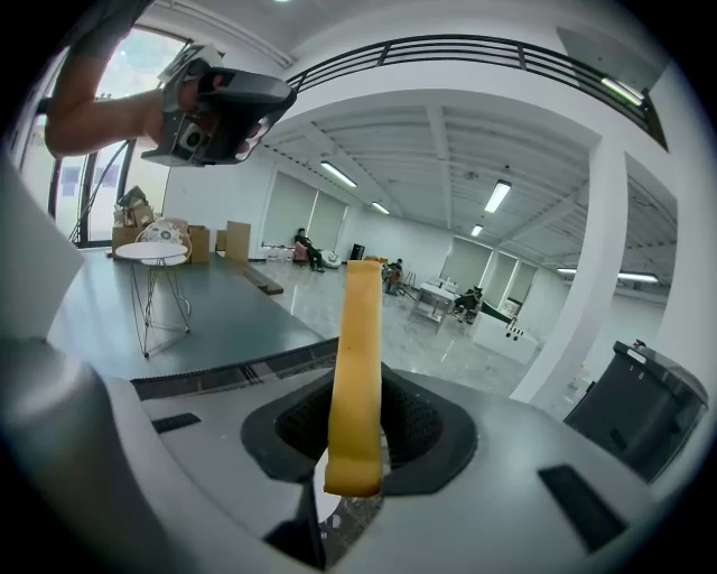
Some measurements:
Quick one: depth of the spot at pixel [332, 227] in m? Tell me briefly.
Its depth is about 6.4 m.
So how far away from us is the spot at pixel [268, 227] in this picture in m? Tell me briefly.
About 4.1 m from the camera.
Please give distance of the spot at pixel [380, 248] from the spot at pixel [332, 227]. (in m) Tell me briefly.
It comes to 2.1 m.
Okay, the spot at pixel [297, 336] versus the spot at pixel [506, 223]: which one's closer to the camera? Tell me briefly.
The spot at pixel [297, 336] is the nearer one.
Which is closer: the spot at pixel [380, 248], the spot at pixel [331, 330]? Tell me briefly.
The spot at pixel [331, 330] is in front.
